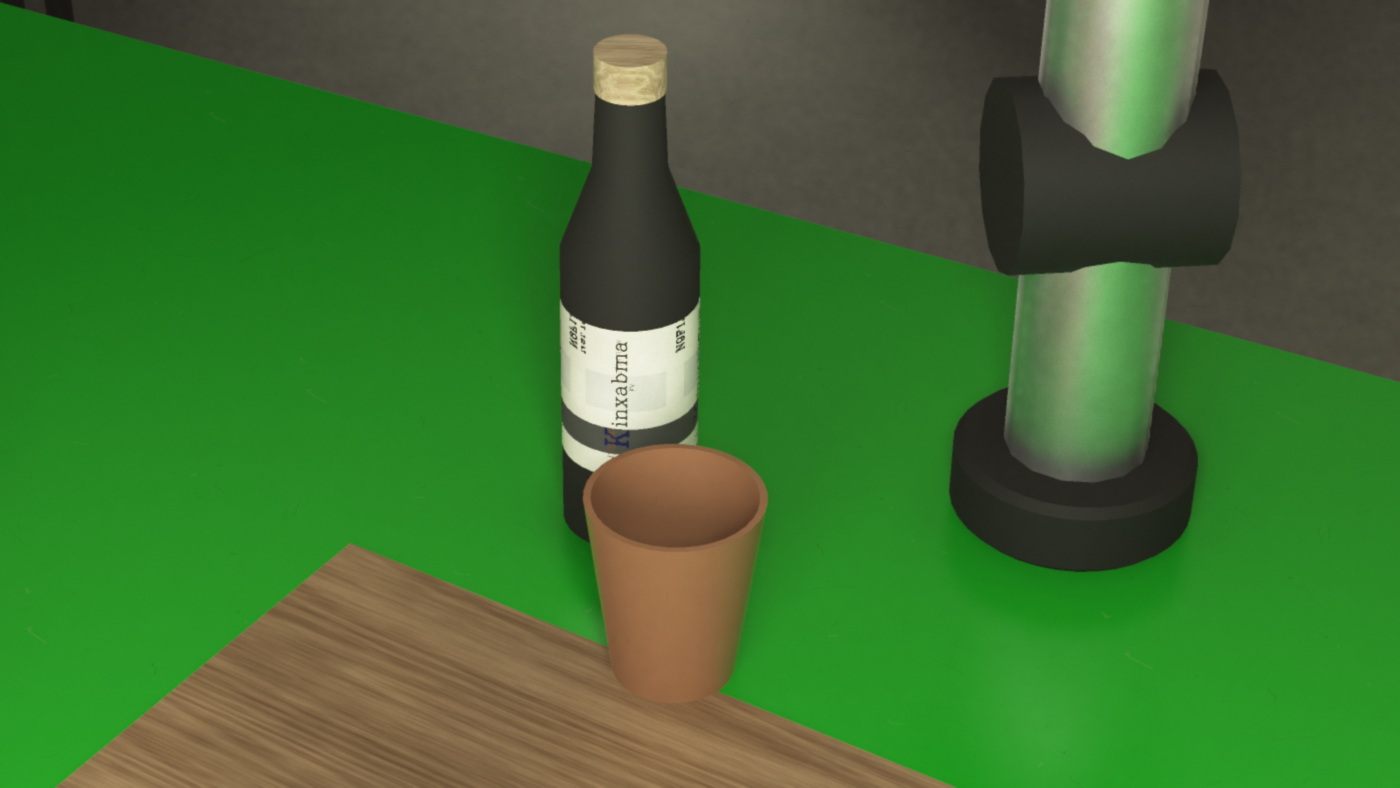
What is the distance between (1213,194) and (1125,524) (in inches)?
6.21

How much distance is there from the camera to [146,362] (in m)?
1.332

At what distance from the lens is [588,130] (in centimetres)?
309.0

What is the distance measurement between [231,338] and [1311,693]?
55.2cm

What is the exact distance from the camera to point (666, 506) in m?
1.138

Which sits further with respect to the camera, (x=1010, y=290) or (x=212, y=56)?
(x=212, y=56)

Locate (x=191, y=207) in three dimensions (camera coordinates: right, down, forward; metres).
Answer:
(-0.271, -0.100, 1.458)

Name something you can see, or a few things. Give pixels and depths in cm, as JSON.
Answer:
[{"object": "bottle", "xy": [627, 281], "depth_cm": 113.4}]

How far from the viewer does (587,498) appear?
109.6 centimetres

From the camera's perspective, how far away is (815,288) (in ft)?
4.589

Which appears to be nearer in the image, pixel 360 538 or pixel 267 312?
pixel 360 538

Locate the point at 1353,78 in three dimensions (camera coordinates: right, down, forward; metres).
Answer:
(0.772, -0.373, 3.227)

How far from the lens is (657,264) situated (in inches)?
44.69

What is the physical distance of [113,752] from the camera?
3.587 feet

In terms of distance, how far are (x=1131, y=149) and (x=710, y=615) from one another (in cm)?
25.4

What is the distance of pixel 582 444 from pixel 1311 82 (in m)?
2.205

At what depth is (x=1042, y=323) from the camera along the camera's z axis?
1.167 m
